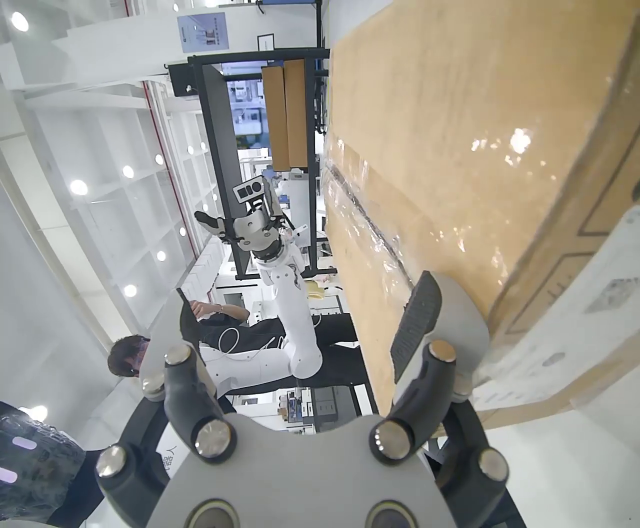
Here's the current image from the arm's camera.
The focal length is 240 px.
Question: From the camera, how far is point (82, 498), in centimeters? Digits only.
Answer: 32.2

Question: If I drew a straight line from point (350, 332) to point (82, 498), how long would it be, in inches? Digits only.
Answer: 36.0

